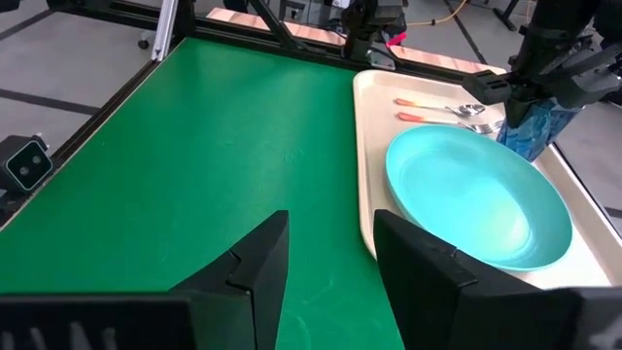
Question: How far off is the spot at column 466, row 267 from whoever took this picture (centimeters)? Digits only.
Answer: 6.7

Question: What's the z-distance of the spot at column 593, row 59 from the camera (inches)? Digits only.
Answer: 13.7

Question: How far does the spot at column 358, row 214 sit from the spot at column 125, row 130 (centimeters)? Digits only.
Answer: 33.8

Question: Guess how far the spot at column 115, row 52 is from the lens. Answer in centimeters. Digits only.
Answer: 225.2

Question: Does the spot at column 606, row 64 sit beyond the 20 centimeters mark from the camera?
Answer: yes

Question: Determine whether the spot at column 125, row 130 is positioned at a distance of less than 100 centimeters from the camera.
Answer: yes

